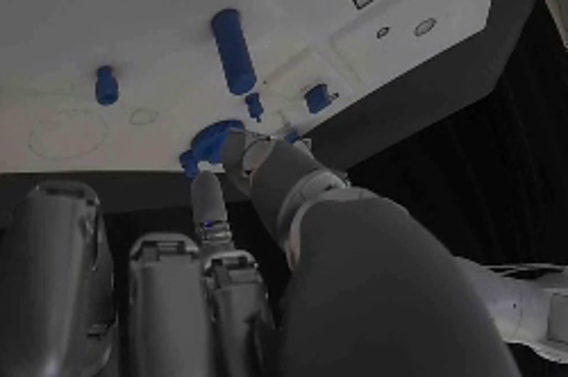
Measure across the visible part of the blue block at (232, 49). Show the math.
Physical size ≈ 3.9 cm
Opposite edges: (222, 12), (245, 91)
Apparent size = √((245 − 222)² + (91 − 12)²) = 82 px
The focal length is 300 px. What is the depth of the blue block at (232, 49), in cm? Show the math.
Depth = focal length × physical size ÷ apparent size = 300 × 3.9 ÷ 82 = 14.3 cm
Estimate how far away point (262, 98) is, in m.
0.29
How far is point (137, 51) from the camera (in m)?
0.14
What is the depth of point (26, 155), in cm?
18.3
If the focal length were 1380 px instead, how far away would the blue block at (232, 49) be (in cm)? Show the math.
Depth = focal length × physical size ÷ apparent size = 1380 × 3.9 ÷ 82 = 65.6 cm
